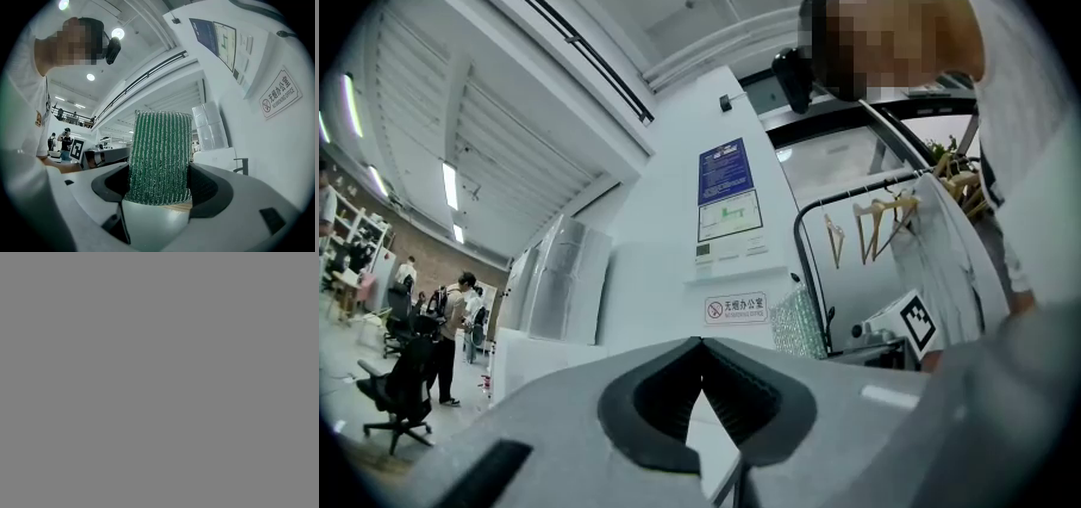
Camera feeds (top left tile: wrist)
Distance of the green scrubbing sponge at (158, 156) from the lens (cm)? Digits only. 8
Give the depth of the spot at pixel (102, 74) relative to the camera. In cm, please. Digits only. 307
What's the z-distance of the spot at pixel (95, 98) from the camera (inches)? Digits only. 173
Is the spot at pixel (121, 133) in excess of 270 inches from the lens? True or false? False.
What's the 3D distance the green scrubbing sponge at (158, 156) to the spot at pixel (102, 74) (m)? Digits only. 5.33
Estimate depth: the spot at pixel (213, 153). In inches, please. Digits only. 28
